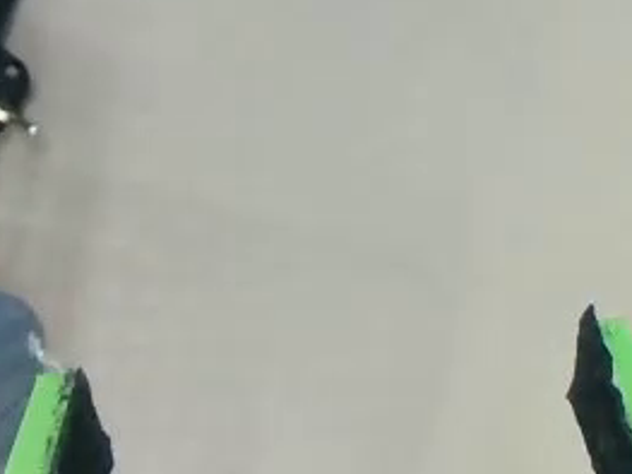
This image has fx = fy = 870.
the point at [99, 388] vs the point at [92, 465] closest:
The point at [92, 465].
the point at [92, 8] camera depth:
327 mm.
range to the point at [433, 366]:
334 mm.
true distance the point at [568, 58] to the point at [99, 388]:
226 mm.
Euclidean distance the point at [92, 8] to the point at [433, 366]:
193 mm.
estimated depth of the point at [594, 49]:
312 mm.
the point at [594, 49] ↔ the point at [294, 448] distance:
195 mm.
